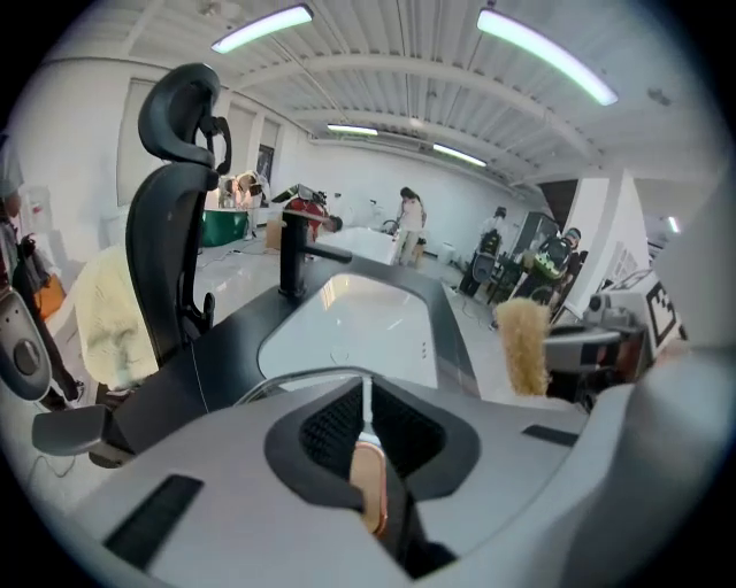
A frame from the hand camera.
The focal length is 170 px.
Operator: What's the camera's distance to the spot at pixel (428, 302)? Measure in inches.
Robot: Around 20.0 in.
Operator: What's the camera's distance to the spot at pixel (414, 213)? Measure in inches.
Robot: Around 106.5 in.
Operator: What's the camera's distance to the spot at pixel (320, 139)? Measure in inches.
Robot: Around 140.6 in.
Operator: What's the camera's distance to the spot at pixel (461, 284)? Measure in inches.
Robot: Around 113.3 in.
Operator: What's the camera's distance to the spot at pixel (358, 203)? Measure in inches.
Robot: Around 164.5 in.
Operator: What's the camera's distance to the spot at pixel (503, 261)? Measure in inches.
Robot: Around 95.6 in.
